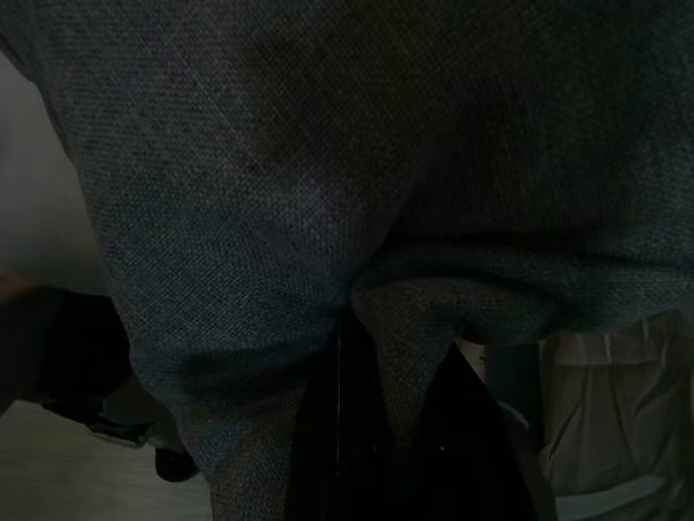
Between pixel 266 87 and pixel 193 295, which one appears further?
pixel 193 295

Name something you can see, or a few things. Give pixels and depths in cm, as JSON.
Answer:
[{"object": "pillow", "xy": [325, 164], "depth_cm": 6.2}]

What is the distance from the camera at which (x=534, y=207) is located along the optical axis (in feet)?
0.217

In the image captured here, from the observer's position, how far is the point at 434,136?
0.060 metres

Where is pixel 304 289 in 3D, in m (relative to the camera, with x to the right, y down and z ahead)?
(-0.008, 0.006, 0.080)

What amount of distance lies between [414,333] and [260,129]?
37 mm

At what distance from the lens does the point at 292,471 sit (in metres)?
0.063

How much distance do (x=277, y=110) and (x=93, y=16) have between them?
0.100 feet

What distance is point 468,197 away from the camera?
0.067 meters

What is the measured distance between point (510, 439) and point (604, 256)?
0.032 metres

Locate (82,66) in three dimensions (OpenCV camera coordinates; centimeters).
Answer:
(-4.0, -2.8, 6.6)

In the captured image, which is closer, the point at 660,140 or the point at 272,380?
the point at 660,140

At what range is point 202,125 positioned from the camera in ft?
0.206

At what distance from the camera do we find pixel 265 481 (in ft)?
0.290

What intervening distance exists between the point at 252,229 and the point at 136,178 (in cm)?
2.0

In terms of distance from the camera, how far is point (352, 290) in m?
0.081

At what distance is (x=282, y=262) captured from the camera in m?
0.074

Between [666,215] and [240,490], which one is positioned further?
[240,490]
